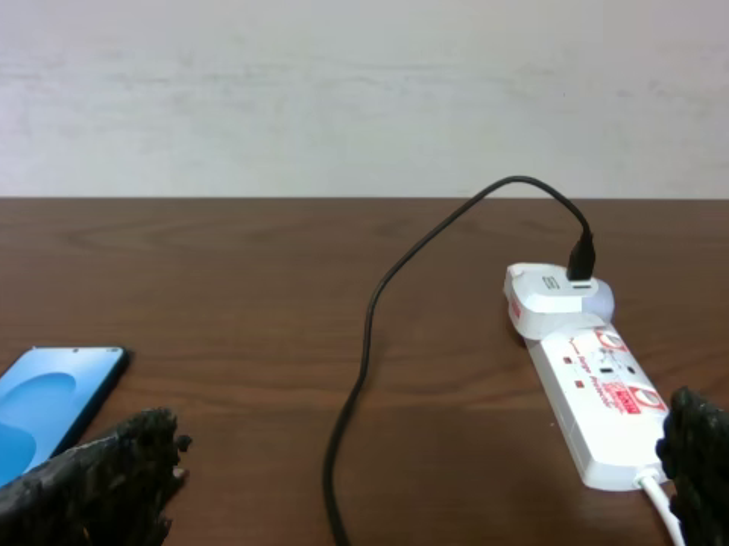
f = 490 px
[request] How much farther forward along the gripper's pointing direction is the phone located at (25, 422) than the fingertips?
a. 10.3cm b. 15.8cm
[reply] b
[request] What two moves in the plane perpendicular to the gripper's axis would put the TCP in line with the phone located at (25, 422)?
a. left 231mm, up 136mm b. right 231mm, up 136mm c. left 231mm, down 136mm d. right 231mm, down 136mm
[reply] c
